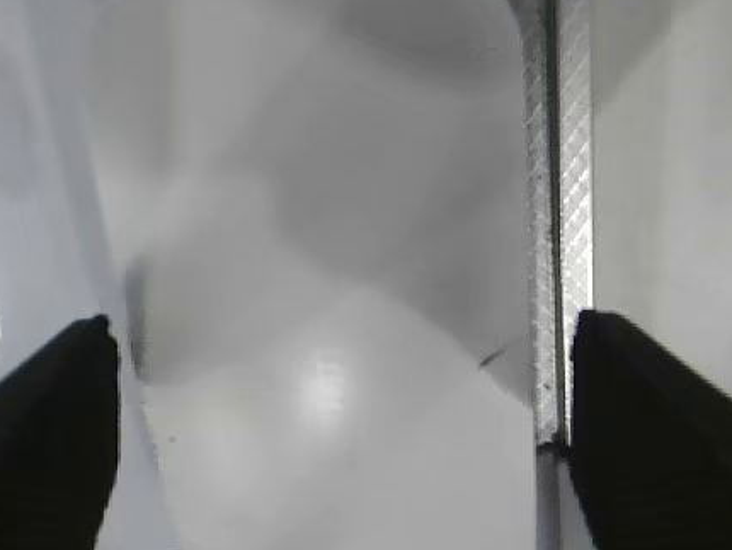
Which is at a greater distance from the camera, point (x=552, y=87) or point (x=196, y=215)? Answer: Point (x=552, y=87).
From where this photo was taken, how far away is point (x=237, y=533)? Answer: 15.4 centimeters.
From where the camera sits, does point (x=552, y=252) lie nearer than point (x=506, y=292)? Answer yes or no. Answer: No.
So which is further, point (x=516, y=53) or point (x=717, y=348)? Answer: Point (x=717, y=348).
